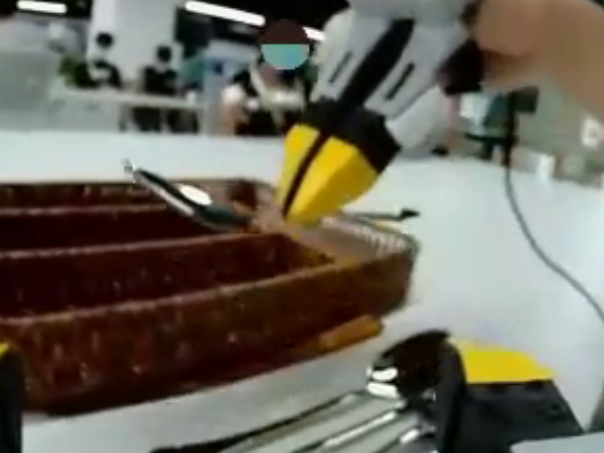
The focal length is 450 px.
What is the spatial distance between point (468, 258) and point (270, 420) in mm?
383

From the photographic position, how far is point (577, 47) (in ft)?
0.688

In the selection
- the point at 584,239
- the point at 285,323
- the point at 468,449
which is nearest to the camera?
the point at 468,449

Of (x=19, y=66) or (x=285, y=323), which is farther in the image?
(x=19, y=66)

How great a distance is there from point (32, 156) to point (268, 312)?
2.076 feet

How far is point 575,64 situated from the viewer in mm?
216

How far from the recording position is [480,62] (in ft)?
0.722

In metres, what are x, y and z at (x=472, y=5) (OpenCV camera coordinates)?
(0.094, -0.108, 0.200)

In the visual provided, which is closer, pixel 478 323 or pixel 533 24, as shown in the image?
pixel 533 24

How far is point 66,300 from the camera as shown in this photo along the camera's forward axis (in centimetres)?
25.7

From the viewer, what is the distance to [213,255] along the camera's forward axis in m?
0.331

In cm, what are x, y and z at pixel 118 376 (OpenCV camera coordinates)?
(-8.8, 7.9, 20.4)

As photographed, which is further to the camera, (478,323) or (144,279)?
(478,323)

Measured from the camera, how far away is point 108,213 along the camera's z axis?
34.5 cm

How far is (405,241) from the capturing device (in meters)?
0.394

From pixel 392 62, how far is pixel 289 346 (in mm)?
183

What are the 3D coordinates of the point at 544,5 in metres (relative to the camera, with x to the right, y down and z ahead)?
(0.143, -0.113, 0.202)

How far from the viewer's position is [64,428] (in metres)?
0.171

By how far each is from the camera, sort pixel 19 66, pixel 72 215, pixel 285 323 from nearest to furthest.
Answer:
pixel 285 323 → pixel 72 215 → pixel 19 66

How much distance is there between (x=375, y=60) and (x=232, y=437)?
0.203 metres

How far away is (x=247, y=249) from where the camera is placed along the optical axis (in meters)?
0.351

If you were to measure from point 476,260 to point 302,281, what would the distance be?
12.73 inches

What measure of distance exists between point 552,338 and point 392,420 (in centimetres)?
20.0
